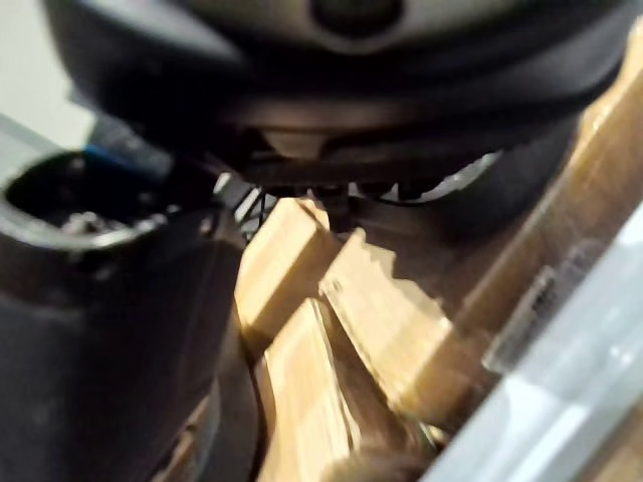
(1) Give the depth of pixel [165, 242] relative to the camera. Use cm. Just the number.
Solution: 5.2
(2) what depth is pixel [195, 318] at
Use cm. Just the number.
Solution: 6.5
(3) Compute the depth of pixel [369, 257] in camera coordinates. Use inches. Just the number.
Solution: 7.6
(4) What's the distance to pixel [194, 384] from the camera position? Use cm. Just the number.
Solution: 7.4
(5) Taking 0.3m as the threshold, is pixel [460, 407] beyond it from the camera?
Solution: No
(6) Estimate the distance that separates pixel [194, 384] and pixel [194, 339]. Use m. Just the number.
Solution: 0.014
